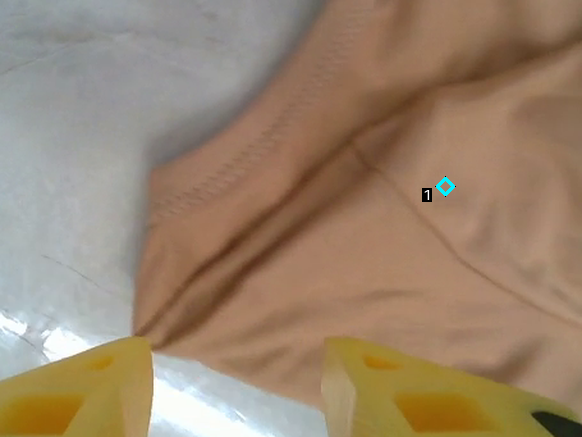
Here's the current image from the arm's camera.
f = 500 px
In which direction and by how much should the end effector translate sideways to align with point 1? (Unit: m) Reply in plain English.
0.068 m right, approximately.

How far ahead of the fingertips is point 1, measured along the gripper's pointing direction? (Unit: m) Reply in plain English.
About 0.074 m.

